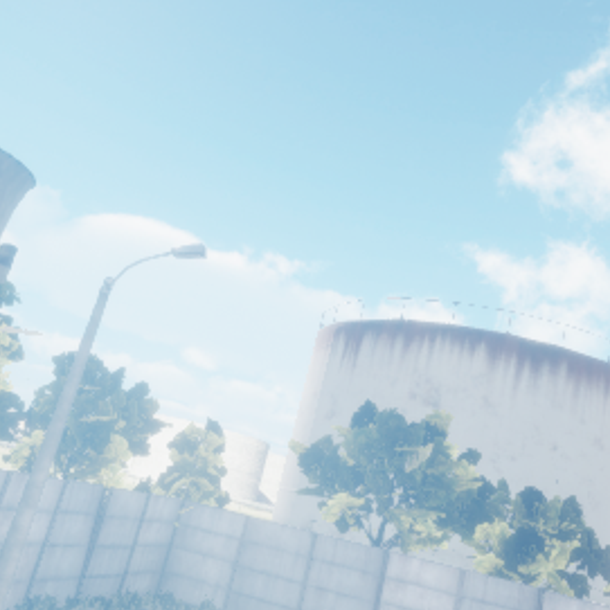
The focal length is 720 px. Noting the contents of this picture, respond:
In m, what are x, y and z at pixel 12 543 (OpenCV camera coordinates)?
(-6.71, 5.46, 17.73)

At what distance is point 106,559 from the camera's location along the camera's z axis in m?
25.6

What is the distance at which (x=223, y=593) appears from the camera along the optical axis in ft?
96.4

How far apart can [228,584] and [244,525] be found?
2.21 m

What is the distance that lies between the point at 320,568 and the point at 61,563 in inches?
393

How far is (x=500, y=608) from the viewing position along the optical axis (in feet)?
88.1

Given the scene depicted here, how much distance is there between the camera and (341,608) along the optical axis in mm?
28110

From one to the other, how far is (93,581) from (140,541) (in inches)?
116

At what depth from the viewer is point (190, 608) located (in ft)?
89.7

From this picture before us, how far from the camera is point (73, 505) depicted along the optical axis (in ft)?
76.8

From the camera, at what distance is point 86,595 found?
81.4 ft

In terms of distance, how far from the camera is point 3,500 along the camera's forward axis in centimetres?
1982

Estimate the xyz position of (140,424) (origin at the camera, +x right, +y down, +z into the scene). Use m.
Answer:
(-6.66, 4.81, 30.85)

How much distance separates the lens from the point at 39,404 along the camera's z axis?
3269cm

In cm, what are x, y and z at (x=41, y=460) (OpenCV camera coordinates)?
(-627, 367, 1823)
